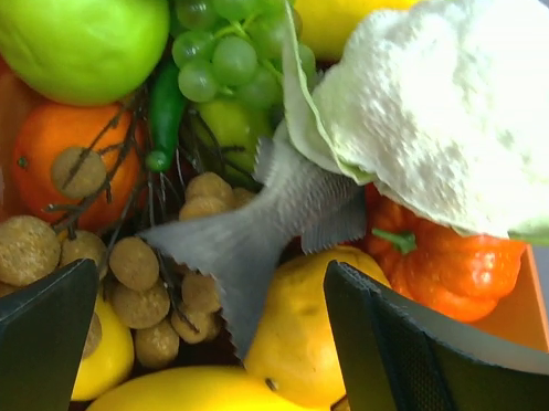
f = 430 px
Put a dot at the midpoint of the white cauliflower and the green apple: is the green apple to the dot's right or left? left
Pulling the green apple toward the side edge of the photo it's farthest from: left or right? right
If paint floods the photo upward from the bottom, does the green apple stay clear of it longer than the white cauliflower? yes
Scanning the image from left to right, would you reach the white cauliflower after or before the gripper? after
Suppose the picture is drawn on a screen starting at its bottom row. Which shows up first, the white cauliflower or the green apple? the white cauliflower
